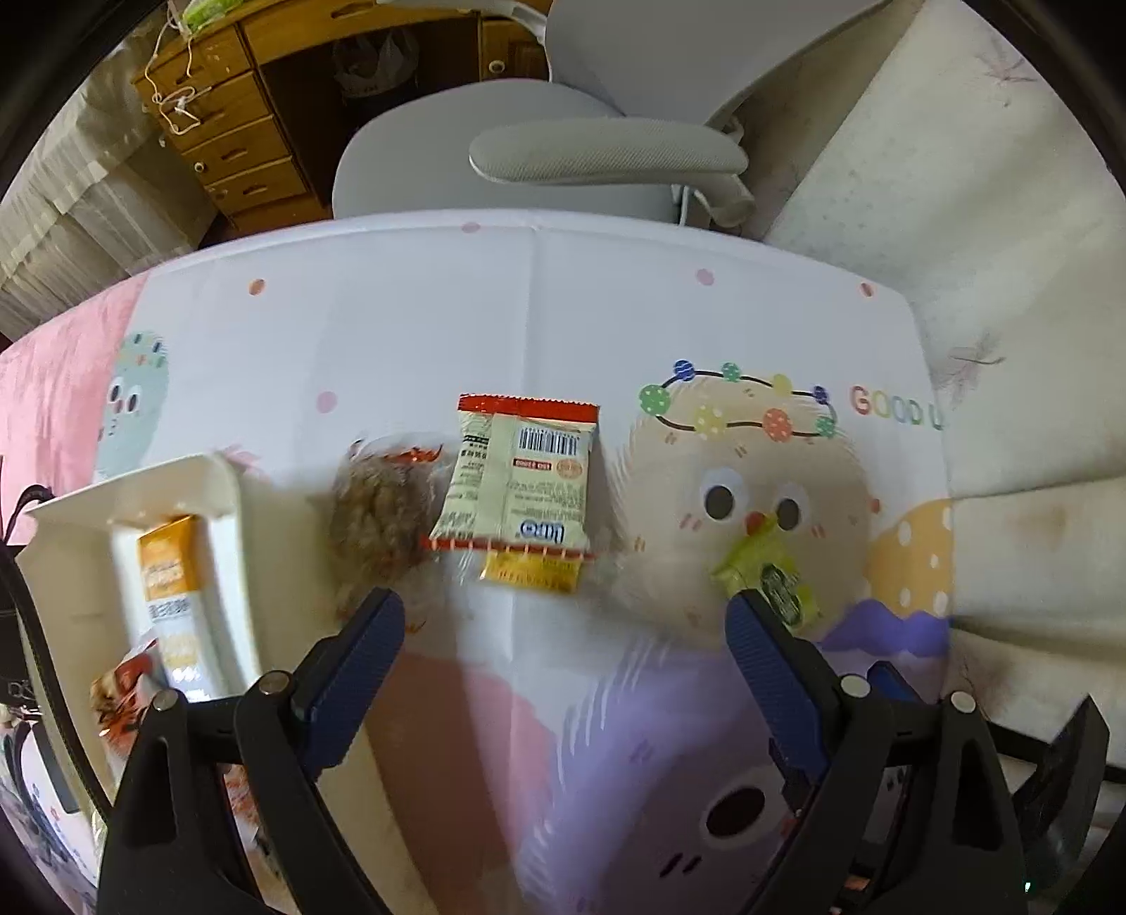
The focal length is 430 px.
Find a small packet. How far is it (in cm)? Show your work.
Location: (534, 571)
Endpoints: (485, 562), (579, 575)
Span in the image = √((579 - 485)² + (575 - 562)²) = 95 px
Real span ≈ 4.1 cm
Depth = focal length × real span / span in the image = 430 × 4.1 / 95 = 18.6 cm
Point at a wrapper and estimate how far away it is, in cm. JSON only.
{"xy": [521, 479], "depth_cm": 18.5}
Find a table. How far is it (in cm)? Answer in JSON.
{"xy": [534, 317], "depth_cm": 22.5}
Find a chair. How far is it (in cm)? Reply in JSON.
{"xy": [563, 162], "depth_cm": 22.7}
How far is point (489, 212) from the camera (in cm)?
23.5
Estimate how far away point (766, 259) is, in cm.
24.9
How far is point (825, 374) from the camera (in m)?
0.237
